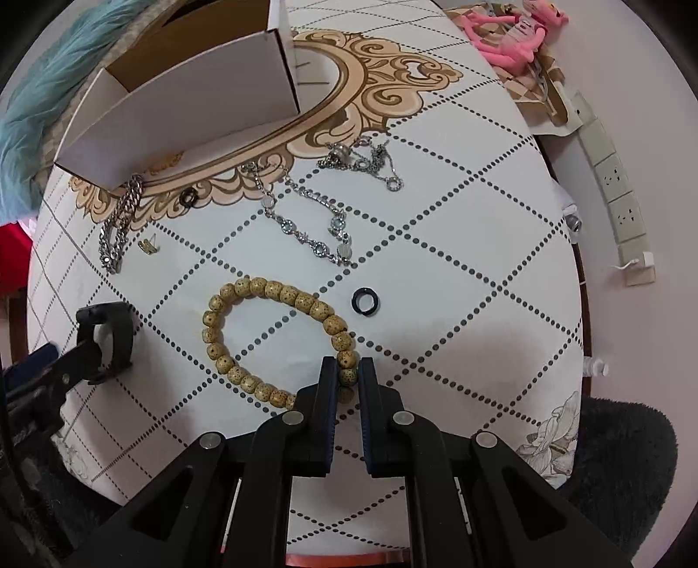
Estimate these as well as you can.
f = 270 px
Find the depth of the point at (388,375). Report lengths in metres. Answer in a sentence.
The range from the camera to the point at (388,375) is 0.130 metres.
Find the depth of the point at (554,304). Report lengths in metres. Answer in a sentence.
The range from the camera to the point at (554,304) is 0.128 metres.
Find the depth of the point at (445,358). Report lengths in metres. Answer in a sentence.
The range from the camera to the point at (445,358) is 0.129 metres.
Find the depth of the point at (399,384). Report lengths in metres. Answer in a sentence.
The range from the camera to the point at (399,384) is 0.129 metres.
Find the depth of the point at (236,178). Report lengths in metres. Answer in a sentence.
The range from the camera to the point at (236,178) is 0.145 metres.
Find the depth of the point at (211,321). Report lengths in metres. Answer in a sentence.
The range from the camera to the point at (211,321) is 0.132 metres.
